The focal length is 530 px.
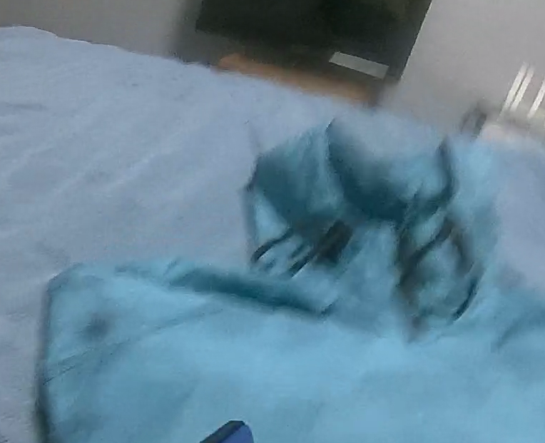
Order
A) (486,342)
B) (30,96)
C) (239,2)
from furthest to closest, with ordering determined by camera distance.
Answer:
(239,2) → (30,96) → (486,342)

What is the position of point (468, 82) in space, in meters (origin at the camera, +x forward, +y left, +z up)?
(1.891, -0.712, 0.551)

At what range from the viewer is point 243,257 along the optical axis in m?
0.447

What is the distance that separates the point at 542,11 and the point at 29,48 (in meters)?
1.759

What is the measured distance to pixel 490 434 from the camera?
0.332 m

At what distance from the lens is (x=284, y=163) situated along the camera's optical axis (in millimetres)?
553

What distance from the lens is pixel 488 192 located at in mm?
523

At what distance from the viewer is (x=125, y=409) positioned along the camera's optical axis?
27.1cm

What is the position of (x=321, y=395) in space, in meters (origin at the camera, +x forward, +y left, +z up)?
(0.329, -0.030, -0.111)

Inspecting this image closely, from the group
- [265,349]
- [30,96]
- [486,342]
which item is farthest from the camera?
[30,96]

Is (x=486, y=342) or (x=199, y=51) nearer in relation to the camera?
(x=486, y=342)

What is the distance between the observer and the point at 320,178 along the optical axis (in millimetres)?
509

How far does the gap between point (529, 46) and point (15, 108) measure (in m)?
1.835

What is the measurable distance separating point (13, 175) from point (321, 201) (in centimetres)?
29.5

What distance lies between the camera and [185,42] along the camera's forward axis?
192.1 centimetres

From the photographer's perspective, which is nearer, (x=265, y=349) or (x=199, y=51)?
(x=265, y=349)

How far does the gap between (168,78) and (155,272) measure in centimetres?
59.9

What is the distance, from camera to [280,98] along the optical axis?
96.4 centimetres

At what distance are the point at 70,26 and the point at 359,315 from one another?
1.948 metres

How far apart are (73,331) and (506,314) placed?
0.368 m

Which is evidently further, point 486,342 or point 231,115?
point 231,115

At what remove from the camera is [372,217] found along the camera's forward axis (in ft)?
1.568

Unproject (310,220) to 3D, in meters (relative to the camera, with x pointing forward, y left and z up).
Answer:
(0.498, -0.035, 0.001)
